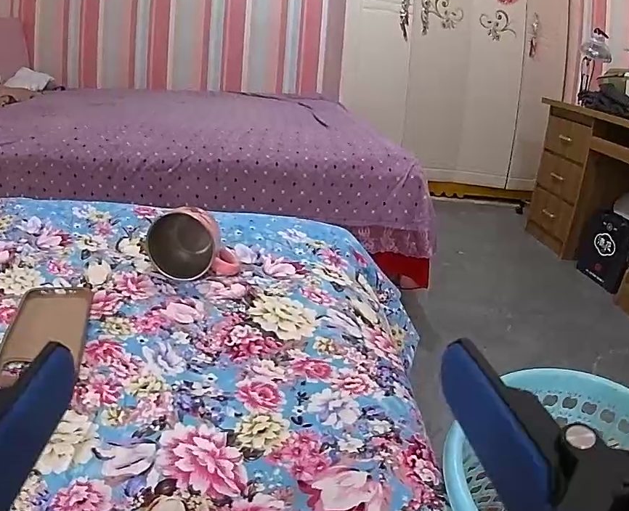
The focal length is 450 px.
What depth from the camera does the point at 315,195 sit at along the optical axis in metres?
1.177

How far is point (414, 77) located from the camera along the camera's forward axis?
2.414m

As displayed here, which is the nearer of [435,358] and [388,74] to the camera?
[435,358]

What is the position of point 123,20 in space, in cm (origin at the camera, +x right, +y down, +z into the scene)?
(-128.4, -160.5, 255.7)

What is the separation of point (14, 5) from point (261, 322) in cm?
338.9

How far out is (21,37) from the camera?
7.905 ft

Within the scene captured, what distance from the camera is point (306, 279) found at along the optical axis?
497mm

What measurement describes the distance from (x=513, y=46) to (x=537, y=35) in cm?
21.7

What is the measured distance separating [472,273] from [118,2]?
9.080 feet

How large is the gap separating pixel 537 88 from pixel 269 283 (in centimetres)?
276.2

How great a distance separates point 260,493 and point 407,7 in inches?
101.71

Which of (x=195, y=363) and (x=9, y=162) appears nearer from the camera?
(x=195, y=363)

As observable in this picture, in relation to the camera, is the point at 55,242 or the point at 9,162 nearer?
the point at 55,242

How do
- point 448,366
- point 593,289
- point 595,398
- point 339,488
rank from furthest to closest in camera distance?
point 593,289 → point 595,398 → point 339,488 → point 448,366

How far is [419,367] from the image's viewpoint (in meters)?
1.188

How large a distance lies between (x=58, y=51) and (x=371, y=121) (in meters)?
2.242

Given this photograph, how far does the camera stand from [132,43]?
263.8 cm

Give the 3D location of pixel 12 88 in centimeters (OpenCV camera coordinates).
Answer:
(-171.6, -94.0, 200.7)

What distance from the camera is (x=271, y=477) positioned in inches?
10.48

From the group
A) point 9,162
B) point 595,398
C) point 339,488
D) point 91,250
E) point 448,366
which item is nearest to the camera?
point 448,366

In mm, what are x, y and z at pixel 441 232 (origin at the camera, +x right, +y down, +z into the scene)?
(635, -104, 2163)

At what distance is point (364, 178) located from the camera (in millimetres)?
1177

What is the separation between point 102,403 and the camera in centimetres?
29.4
